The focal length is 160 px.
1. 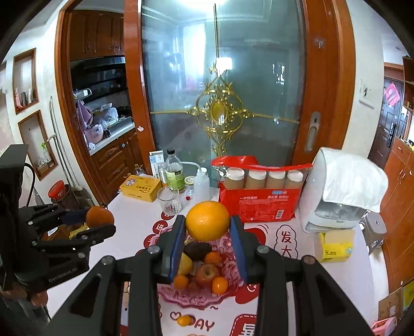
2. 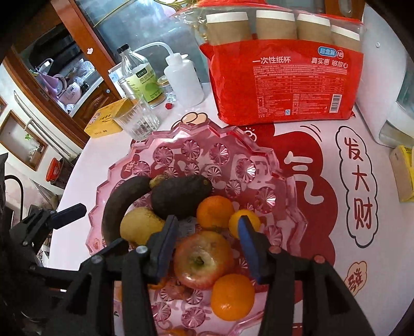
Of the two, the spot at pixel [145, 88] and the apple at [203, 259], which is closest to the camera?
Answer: The apple at [203, 259].
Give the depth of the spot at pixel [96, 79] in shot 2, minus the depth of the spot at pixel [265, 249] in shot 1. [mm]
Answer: 875 mm.
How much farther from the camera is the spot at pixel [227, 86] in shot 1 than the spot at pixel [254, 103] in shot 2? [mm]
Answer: 258 mm.
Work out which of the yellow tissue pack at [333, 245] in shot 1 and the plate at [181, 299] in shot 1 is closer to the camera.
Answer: The plate.
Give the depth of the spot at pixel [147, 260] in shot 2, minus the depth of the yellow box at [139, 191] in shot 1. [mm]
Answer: -552 mm.
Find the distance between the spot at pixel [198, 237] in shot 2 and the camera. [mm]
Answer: Roughly 146 mm.
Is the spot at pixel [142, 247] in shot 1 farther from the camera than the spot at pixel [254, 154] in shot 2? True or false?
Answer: True.
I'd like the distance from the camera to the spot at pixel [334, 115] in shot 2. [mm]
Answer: Roughly 208 mm.
